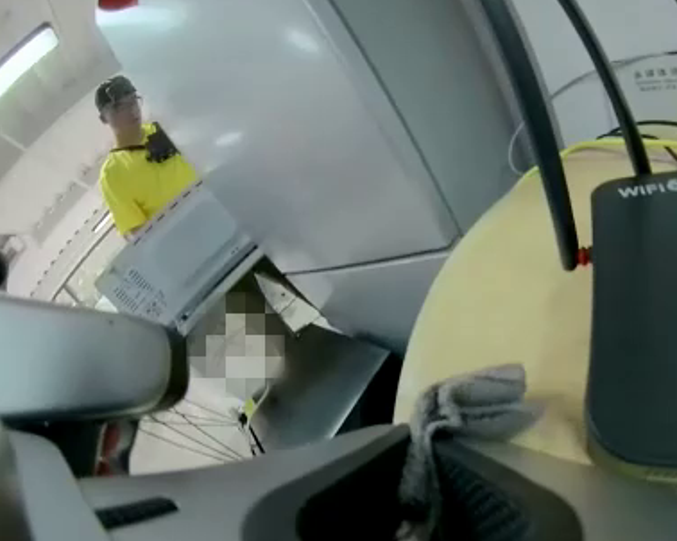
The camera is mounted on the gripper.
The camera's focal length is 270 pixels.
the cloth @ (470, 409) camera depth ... 0.09 m
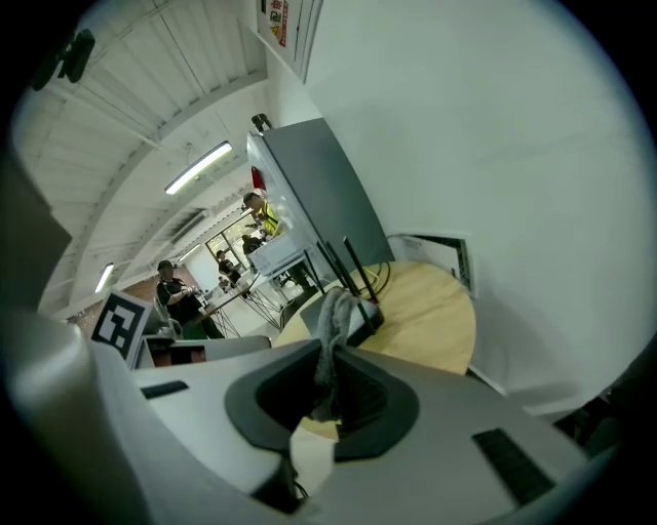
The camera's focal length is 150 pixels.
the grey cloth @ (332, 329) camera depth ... 0.11 m
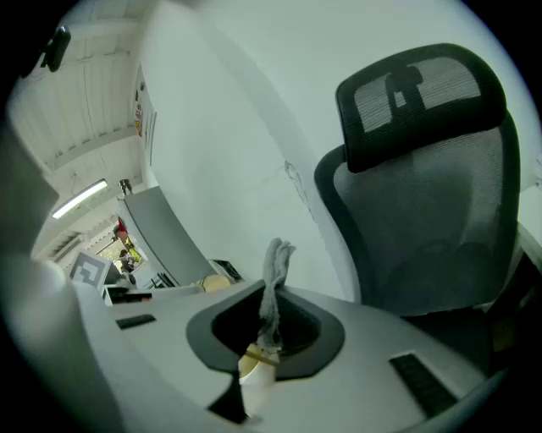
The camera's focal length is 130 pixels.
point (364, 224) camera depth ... 0.28 m
